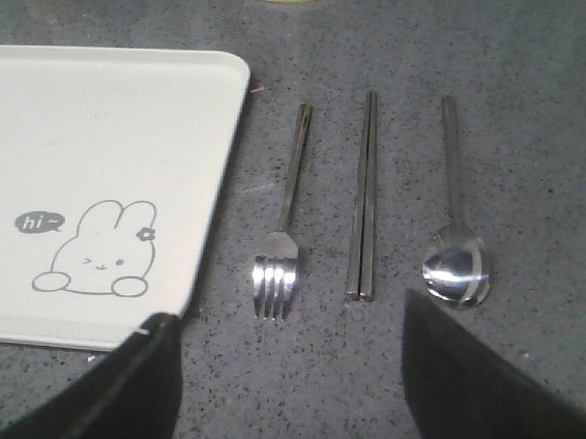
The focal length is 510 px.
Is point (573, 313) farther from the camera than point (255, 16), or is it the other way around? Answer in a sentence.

Out of point (573, 313) and point (255, 16), the one further from the camera is point (255, 16).

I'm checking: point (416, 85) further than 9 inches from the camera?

Yes

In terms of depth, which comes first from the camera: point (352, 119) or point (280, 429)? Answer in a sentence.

Between point (280, 429) and point (352, 119), the nearer to the camera turns out to be point (280, 429).

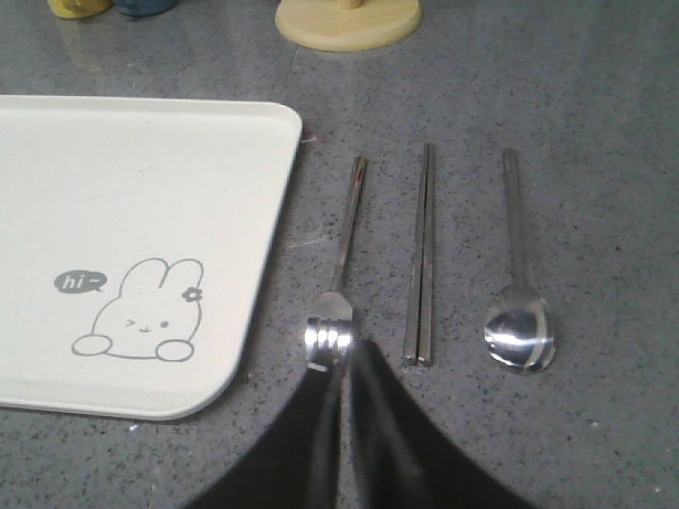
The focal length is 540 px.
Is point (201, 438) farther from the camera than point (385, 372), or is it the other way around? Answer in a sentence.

Out of point (201, 438) and point (385, 372), the one further from the camera is point (201, 438).

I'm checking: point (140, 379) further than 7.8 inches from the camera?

Yes

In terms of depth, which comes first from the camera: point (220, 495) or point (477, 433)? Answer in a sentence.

Between point (477, 433) and point (220, 495), the nearer to the camera turns out to be point (220, 495).

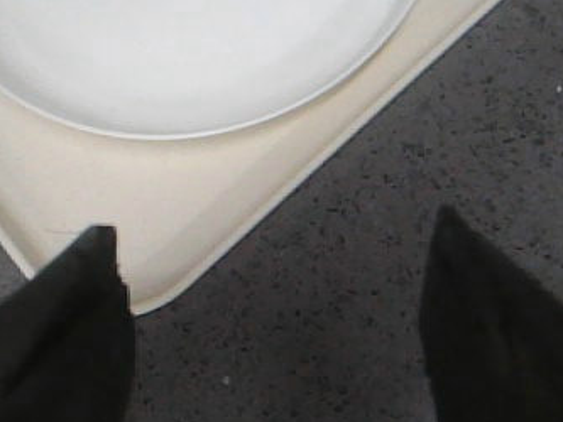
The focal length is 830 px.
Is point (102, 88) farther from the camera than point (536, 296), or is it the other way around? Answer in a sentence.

Out of point (102, 88) and point (536, 296), the one further from the camera is point (102, 88).

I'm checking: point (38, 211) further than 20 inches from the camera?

No

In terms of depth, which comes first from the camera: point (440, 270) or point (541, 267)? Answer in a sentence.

Between point (541, 267) and point (440, 270), the nearer to the camera turns out to be point (440, 270).

